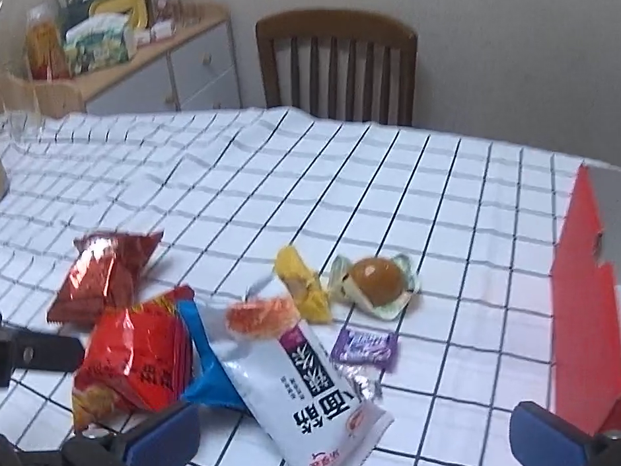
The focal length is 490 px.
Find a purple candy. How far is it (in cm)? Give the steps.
Pixel: (358, 346)
Opposite edges: (335, 343), (395, 353)
Apparent size = √((395 − 335)² + (353 − 343)²) = 61 px
Physical size ≈ 4.3 cm
Depth = focal length × physical size / apparent size = 490 × 4.3 / 61 = 34.5 cm
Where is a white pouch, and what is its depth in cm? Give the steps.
Pixel: (273, 358)
Opposite edges: (249, 409), (327, 356)
Apparent size = √((327 − 249)² + (409 − 356)²) = 94 px
Physical size ≈ 5.3 cm
Depth = focal length × physical size / apparent size = 490 × 5.3 / 94 = 27.6 cm
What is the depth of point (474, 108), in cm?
115.4
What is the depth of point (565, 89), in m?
1.054
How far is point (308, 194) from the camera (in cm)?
48.2
